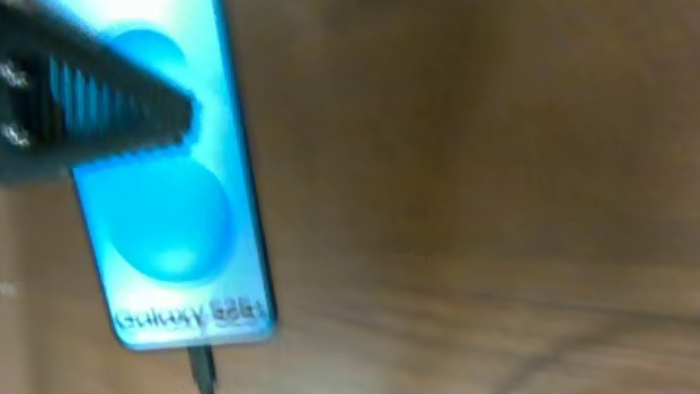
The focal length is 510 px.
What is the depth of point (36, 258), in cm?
77.8
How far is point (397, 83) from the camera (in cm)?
23.1
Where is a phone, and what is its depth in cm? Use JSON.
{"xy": [168, 198], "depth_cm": 20.7}
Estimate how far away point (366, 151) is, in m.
0.248
